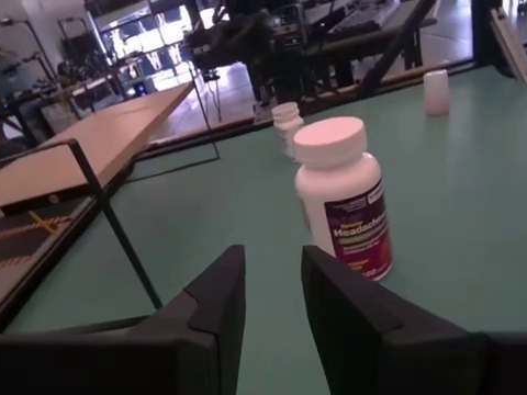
Q: Gripper-to-white cap at pixel x=332, y=140 alignment offset, please. A rough figure will do.
A: Shift it 5 cm right and 1 cm up.
Q: Which side would I find the white-capped bottle at pixel x=339, y=176 on relative to my fingers, left or right?
A: I'm going with right.
Q: Would a 10 cm advance of the TCP along its approach vector fall short of the white-capped bottle at pixel x=339, y=176?
A: yes
